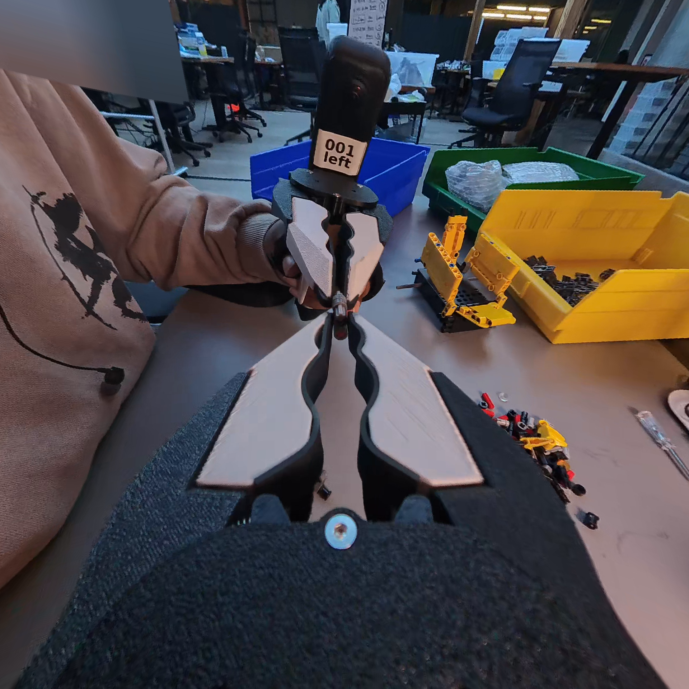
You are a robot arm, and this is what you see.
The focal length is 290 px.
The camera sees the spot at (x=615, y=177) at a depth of 516 mm.
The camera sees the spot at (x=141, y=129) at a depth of 3195 mm.
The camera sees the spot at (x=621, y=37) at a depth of 4408 mm.
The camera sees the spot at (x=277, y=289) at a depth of 366 mm.
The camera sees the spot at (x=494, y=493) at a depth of 62 mm.
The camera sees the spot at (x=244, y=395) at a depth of 86 mm.
